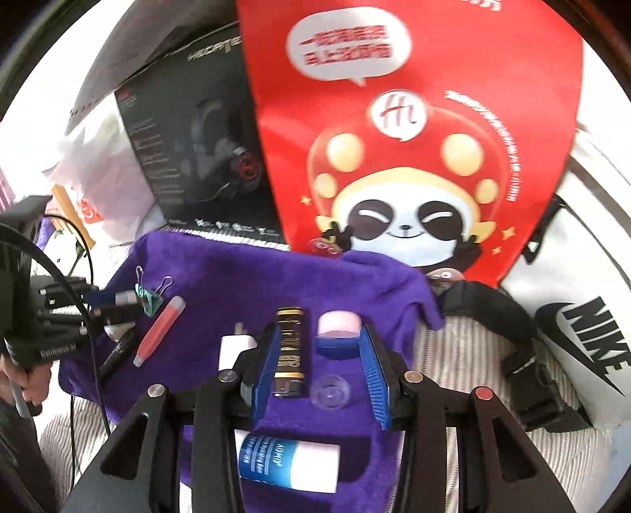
**Question:** i need the depth for the spot at pixel (460, 370)
Tell me briefly.
**Answer:** 6.6 inches or so.

**Question:** How much is the distance from the spot at pixel (491, 254) to the spot at pixel (307, 391)? Tell me briefly.
**Answer:** It comes to 7.5 inches.

**Question:** need distance the spot at pixel (512, 257) to the spot at pixel (239, 109)
Tell me briefly.
**Answer:** My estimate is 10.5 inches.

**Question:** Which is at a greater distance from the camera, the spot at pixel (239, 109) or the spot at pixel (201, 147)? Tell me briefly.
**Answer:** The spot at pixel (201, 147) is further.

